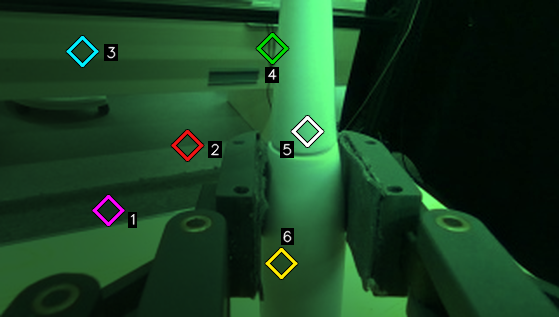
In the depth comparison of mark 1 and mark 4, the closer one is mark 1.
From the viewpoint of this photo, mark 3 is 111.1 cm away.
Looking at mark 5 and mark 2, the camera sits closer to mark 5.
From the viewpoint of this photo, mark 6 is 9.7 cm away.
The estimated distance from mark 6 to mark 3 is 123.1 cm.
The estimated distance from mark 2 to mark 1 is 48.5 cm.
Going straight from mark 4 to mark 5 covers 140.7 cm.
